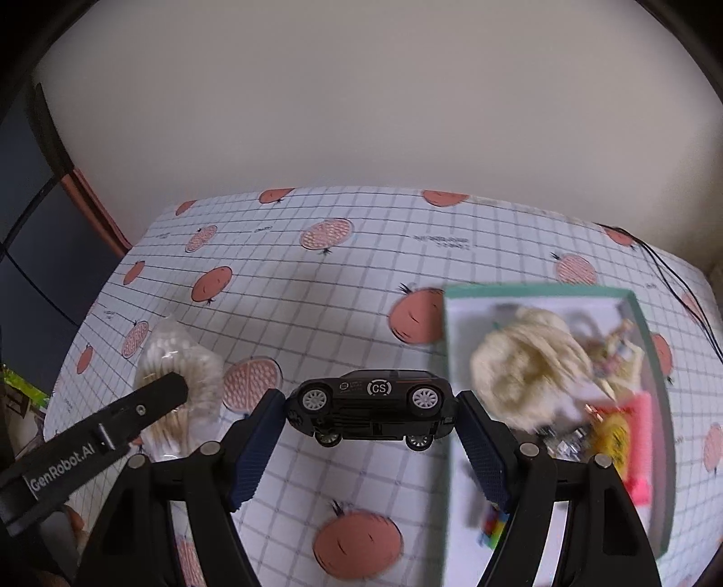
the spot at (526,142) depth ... 30 cm
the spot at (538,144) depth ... 30 cm
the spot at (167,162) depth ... 53 cm
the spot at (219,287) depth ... 34 cm
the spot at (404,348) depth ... 25 cm
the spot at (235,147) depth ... 46 cm
